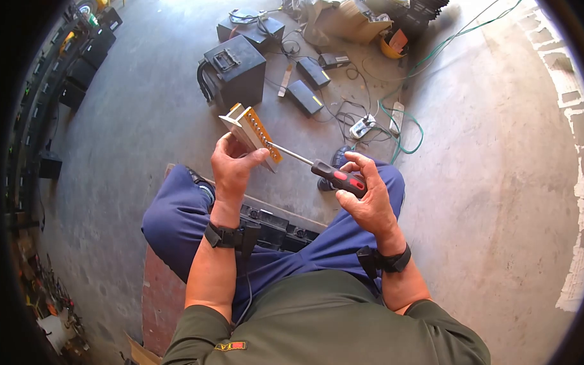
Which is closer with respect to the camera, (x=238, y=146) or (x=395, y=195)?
(x=238, y=146)

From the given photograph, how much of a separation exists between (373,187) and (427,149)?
2.473ft

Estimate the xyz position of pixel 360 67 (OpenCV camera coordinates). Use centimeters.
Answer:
(42.6, -74.4, 105.3)

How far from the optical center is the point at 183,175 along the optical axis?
0.540m

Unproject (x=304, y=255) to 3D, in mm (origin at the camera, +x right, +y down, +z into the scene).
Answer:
(31, 184, 474)

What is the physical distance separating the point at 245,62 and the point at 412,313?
84.8cm

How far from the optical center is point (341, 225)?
0.504 meters

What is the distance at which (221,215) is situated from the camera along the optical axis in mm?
321

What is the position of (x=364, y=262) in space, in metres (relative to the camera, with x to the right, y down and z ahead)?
(0.139, 0.154, 0.336)

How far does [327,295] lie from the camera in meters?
0.291

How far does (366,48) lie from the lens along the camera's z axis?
1051 mm

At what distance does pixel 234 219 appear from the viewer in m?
0.334

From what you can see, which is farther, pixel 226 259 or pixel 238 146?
pixel 238 146

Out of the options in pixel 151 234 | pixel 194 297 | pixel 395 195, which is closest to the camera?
pixel 194 297

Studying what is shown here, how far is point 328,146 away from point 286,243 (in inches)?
23.34

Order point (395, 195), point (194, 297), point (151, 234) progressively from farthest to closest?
point (395, 195) → point (151, 234) → point (194, 297)

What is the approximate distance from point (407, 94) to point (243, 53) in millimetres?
1047

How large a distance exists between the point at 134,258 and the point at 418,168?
1.617 meters

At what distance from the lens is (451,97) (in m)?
0.657

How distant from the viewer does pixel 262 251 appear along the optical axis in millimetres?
454

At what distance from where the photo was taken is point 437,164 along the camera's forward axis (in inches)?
27.51

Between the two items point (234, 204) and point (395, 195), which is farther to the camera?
point (395, 195)

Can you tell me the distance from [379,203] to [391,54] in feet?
4.112
